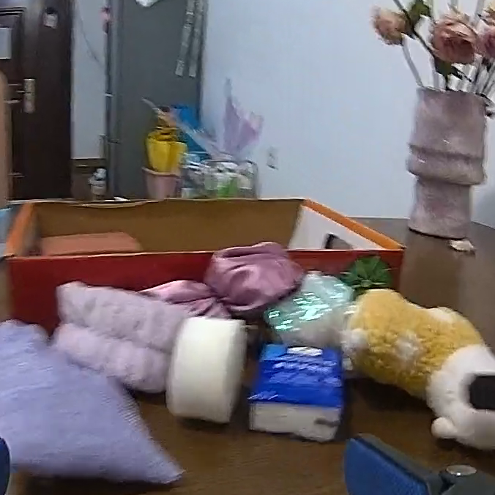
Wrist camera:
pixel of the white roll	(208,370)
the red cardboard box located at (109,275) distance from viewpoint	396 mm
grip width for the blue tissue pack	55 mm
